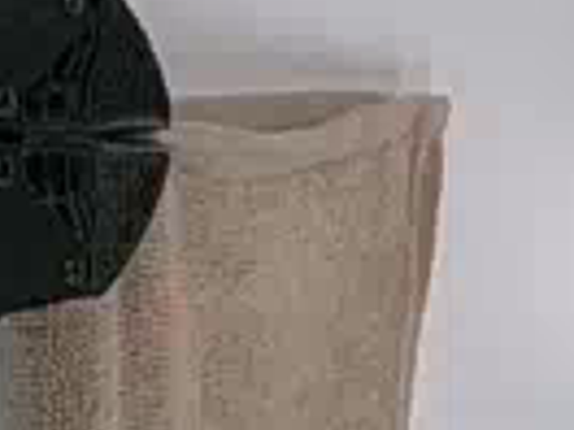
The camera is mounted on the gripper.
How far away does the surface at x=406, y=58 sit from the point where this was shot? About 13.7 in.
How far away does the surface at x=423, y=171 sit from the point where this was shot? About 13.4 in.
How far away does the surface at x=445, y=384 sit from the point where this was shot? About 16.0 in.
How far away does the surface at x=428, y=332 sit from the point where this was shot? About 15.4 in.
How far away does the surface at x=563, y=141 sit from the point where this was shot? About 16.8 in.
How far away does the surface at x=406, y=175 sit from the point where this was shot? About 13.1 in.
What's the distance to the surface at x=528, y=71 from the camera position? About 15.7 in.
